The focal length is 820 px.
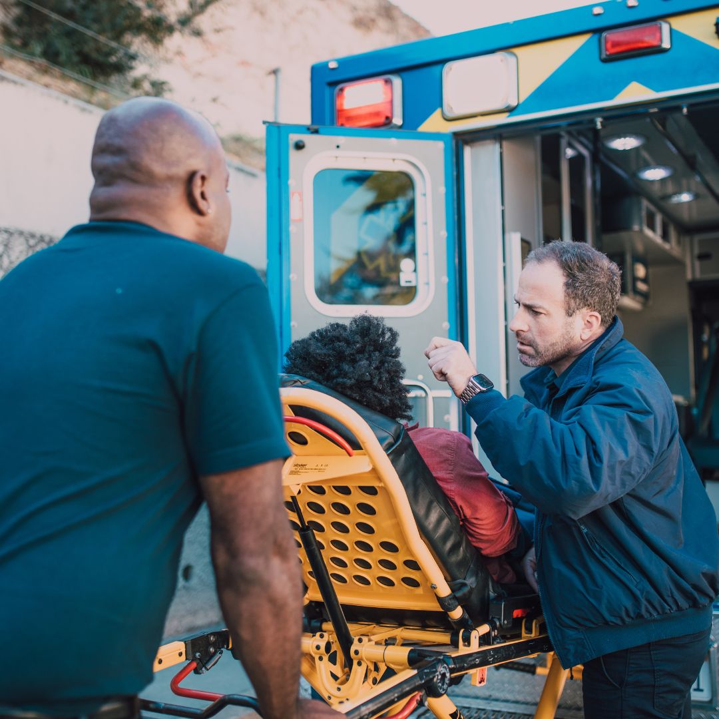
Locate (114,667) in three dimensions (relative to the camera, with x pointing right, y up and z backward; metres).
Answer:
(-0.31, -0.39, -1.04)

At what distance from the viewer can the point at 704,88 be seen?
10.5 feet

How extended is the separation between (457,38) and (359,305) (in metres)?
1.27

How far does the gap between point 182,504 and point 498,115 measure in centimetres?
293

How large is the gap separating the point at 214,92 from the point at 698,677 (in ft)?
30.8

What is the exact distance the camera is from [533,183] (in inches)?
167

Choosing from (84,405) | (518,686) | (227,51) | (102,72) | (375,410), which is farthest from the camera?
(227,51)

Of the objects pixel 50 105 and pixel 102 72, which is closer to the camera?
pixel 50 105

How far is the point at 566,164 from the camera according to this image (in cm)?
509

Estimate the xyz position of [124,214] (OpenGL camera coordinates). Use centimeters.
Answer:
(-35, 22, -122)

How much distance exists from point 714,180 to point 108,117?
6432 millimetres

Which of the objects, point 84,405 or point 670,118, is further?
point 670,118

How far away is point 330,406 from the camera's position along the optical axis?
1.77 m

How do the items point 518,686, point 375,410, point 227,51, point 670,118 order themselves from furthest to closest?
point 227,51 > point 670,118 > point 518,686 > point 375,410

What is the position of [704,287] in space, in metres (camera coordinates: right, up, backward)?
(3.94, 0.82, -9.36)

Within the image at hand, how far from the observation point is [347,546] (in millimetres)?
2141

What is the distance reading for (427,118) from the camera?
3805mm

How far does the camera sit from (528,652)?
2207mm

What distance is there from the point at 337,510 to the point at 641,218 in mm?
6125

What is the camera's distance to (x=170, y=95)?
8992mm

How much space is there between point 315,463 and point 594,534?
71 cm

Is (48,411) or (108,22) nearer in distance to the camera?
(48,411)

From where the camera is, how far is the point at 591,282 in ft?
7.34
